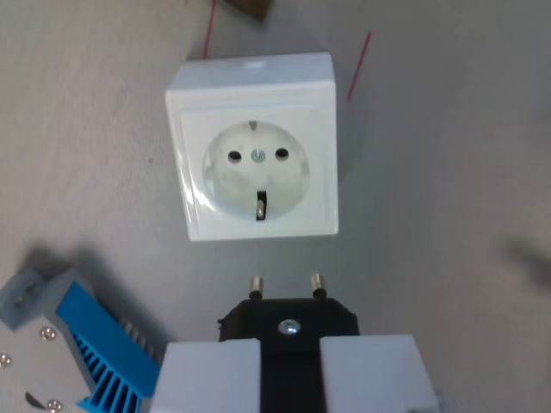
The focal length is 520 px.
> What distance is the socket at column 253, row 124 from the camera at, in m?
Around 0.188 metres
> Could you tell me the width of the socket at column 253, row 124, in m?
Around 0.059 metres
